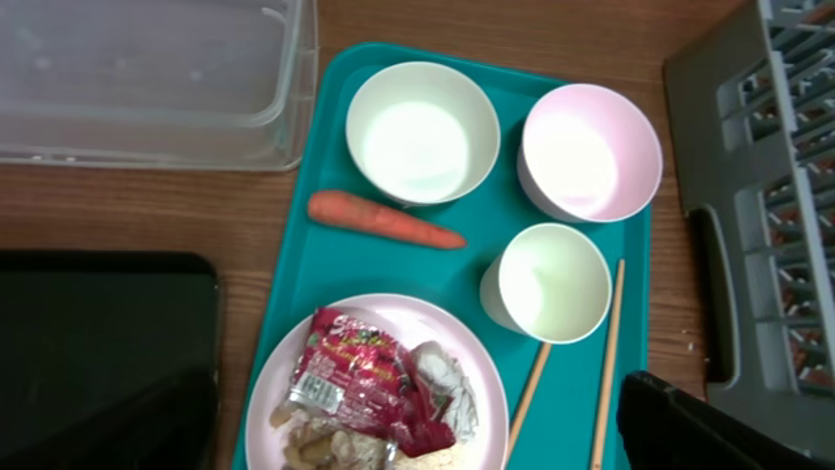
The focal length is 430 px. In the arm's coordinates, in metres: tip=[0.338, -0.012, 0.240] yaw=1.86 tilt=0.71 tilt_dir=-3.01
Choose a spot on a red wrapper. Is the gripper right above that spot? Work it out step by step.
Red wrapper: at (358, 383)
Where the gripper would land: (374, 355)
Error right in the image ≈ -0.011 m
Error up in the image ≈ -0.020 m
Image right, in the arm's axes = (cos(yaw), sin(yaw)) = (cos(1.86), sin(1.86)) = (-0.285, 0.958)
Image up, in the arm's axes = (-sin(yaw), cos(yaw)) = (-0.958, -0.285)
Move = error right * image right + error up * image up = -0.011 * (-0.285, 0.958) + (-0.020) * (-0.958, -0.285) = (0.022, -0.005) m
Goal = tip + move = (0.338, -0.012) + (0.022, -0.005) = (0.360, -0.017) m
Distance to move = sqrt(0.022^2 + (-0.005)^2) = 0.023 m
Lined up (within 0.02 m)? 0.023 >= 0.02, so no
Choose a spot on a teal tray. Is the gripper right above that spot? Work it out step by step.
Teal tray: at (337, 263)
Where the gripper would land: (374, 355)
Error right in the image ≈ -0.031 m
Error up in the image ≈ 0.071 m
Image right, in the arm's axes = (cos(yaw), sin(yaw)) = (cos(1.86), sin(1.86)) = (-0.285, 0.958)
Image up, in the arm's axes = (-sin(yaw), cos(yaw)) = (-0.958, -0.285)
Move = error right * image right + error up * image up = -0.031 * (-0.285, 0.958) + 0.071 * (-0.958, -0.285) = (-0.059, -0.050) m
Goal = tip + move = (0.338, -0.012) + (-0.059, -0.050) = (0.279, -0.062) m
Distance to move = sqrt((-0.059)^2 + (-0.050)^2) = 0.077 m
Lined up (within 0.02 m)? 0.077 >= 0.02, so no
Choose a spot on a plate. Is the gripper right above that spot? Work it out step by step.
Plate: at (412, 320)
Where the gripper would land: (374, 355)
Error right in the image ≈ 0.029 m
Error up in the image ≈ 0.026 m
Image right, in the arm's axes = (cos(yaw), sin(yaw)) = (cos(1.86), sin(1.86)) = (-0.285, 0.958)
Image up, in the arm's axes = (-sin(yaw), cos(yaw)) = (-0.958, -0.285)
Move = error right * image right + error up * image up = 0.029 * (-0.285, 0.958) + 0.026 * (-0.958, -0.285) = (-0.033, 0.020) m
Goal = tip + move = (0.338, -0.012) + (-0.033, 0.020) = (0.305, 0.008) m
Distance to move = sqrt((-0.033)^2 + 0.020^2) = 0.039 m
Lined up (within 0.02 m)? 0.039 >= 0.02, so no
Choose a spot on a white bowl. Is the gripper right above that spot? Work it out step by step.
White bowl: at (422, 129)
Where the gripper would land: (374, 355)
Error right in the image ≈ 0.035 m
Error up in the image ≈ 0.188 m
Image right, in the arm's axes = (cos(yaw), sin(yaw)) = (cos(1.86), sin(1.86)) = (-0.285, 0.958)
Image up, in the arm's axes = (-sin(yaw), cos(yaw)) = (-0.958, -0.285)
Move = error right * image right + error up * image up = 0.035 * (-0.285, 0.958) + 0.188 * (-0.958, -0.285) = (-0.190, -0.020) m
Goal = tip + move = (0.338, -0.012) + (-0.190, -0.020) = (0.148, -0.032) m
Distance to move = sqrt((-0.190)^2 + (-0.020)^2) = 0.191 m
Lined up (within 0.02 m)? 0.191 >= 0.02, so no
